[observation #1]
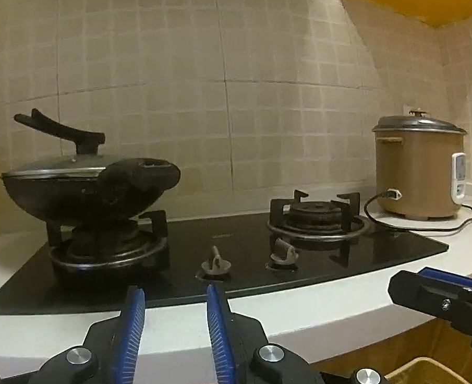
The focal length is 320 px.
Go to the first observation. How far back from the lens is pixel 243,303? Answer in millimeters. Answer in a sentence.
I'd estimate 350mm.
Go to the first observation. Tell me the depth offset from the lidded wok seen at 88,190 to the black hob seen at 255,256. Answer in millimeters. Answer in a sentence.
I'd say 99mm.
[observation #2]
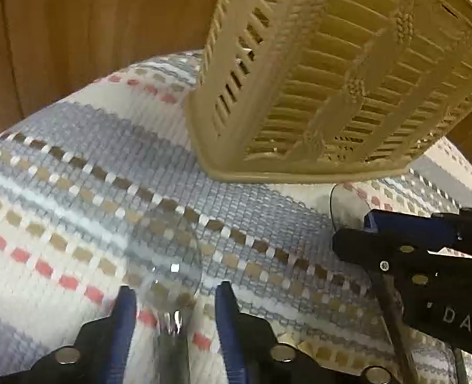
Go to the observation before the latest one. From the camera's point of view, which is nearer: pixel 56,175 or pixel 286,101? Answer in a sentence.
I'd say pixel 56,175.
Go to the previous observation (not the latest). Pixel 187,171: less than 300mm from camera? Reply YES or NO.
NO
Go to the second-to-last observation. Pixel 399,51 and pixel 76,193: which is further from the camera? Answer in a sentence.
Pixel 399,51 is the more distant one.
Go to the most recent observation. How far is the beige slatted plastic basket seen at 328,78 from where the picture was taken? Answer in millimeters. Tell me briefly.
123mm.
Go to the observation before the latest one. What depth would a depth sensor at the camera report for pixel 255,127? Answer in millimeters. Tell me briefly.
879mm, roughly.
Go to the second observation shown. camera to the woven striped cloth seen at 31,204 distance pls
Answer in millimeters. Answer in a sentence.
The woven striped cloth seen at 31,204 sits about 131mm away.
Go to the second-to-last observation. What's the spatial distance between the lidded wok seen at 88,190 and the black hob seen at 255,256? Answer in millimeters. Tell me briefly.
Approximately 268mm.
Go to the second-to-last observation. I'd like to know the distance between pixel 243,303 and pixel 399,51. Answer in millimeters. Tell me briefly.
Best guess: 1107mm.
